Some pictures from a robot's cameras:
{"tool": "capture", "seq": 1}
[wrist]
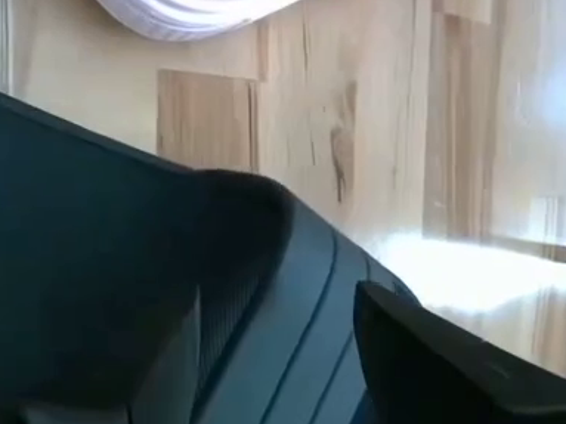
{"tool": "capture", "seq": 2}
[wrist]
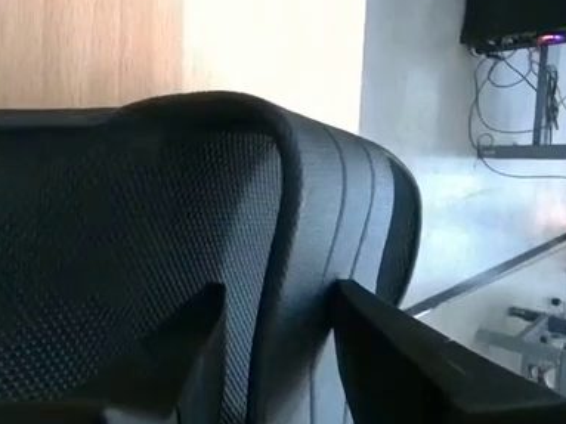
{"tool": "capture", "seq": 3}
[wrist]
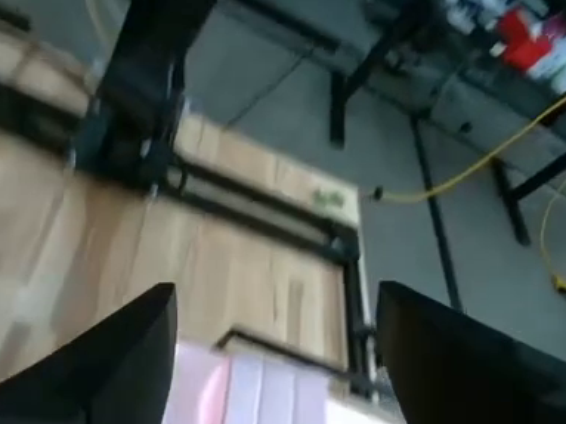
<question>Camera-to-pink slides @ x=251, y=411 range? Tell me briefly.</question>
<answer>340 mm, roughly.</answer>
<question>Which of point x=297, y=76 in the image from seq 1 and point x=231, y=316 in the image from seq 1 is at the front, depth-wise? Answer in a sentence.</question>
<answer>The closer one is point x=231, y=316 in the image from seq 1.</answer>
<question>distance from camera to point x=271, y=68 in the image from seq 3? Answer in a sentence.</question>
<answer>It's roughly 2716 mm from the lens.</answer>
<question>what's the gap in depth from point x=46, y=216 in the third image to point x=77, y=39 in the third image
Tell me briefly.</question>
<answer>By about 1439 mm.</answer>
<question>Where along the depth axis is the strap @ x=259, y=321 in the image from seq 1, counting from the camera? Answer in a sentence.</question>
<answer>The depth is 128 mm.</answer>
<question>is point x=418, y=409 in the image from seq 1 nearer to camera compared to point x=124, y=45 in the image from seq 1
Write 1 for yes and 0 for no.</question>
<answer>1</answer>
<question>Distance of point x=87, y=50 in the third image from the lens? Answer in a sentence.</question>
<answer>It's roughly 1955 mm from the lens.</answer>
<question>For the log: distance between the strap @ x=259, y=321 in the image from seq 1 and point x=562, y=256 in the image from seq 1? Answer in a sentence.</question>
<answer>My estimate is 250 mm.</answer>
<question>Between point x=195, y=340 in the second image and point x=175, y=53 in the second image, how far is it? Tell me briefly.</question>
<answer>roughly 257 mm</answer>
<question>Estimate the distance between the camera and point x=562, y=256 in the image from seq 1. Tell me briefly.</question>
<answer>Depth: 306 mm.</answer>
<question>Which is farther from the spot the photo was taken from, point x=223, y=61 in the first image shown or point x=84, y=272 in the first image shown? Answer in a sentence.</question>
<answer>Point x=223, y=61 in the first image shown is farther.</answer>
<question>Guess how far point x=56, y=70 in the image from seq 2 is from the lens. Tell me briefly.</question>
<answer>Somewhere near 247 mm.</answer>
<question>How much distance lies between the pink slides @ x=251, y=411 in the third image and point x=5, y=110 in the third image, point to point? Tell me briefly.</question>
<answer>Estimated: 448 mm.</answer>
